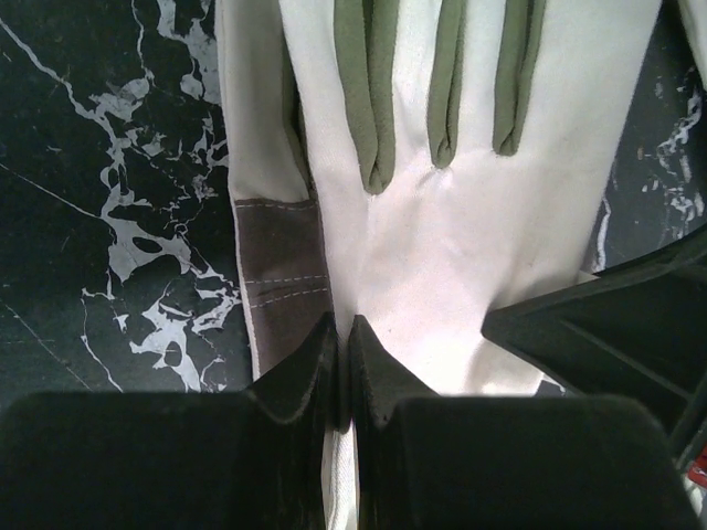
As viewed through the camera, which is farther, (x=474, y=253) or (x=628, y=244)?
(x=628, y=244)

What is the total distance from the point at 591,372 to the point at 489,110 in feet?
0.35

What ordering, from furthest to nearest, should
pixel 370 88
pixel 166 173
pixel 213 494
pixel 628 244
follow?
pixel 628 244 > pixel 166 173 > pixel 370 88 > pixel 213 494

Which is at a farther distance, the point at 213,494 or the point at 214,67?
the point at 214,67

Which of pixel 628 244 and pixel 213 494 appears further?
pixel 628 244

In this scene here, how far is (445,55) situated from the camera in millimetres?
140

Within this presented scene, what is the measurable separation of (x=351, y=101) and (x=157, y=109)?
0.07 m

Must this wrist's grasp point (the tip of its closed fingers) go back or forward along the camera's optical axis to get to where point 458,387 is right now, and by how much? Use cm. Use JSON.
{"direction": "forward", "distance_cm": 3.9}

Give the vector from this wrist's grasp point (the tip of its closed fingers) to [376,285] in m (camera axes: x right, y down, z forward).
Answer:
(0.012, -0.013, 0.004)

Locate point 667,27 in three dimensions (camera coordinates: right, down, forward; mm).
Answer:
(202, -152, 269)

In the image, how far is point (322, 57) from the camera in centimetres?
12.3

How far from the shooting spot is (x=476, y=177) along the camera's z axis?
160 mm

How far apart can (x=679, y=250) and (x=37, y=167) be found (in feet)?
0.69

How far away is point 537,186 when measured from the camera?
6.53 inches

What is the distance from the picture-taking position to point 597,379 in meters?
0.16

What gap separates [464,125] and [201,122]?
9.5 cm

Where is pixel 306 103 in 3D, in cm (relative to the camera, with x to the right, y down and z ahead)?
(-1.1, -4.9, 12.8)

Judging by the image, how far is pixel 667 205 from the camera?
0.30 m

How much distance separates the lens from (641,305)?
0.492ft

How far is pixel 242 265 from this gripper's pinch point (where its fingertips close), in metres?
0.04

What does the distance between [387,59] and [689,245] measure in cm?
11.3

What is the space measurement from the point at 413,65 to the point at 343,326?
0.281 ft

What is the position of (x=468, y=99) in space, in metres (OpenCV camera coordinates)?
(0.043, -0.059, 0.149)

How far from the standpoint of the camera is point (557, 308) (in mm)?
171

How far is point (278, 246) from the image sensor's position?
0.550ft

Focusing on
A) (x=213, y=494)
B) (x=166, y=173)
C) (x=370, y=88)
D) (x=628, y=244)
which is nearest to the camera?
(x=213, y=494)

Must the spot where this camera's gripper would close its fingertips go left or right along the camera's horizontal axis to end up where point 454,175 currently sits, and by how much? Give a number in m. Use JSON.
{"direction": "right", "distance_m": 0.040}
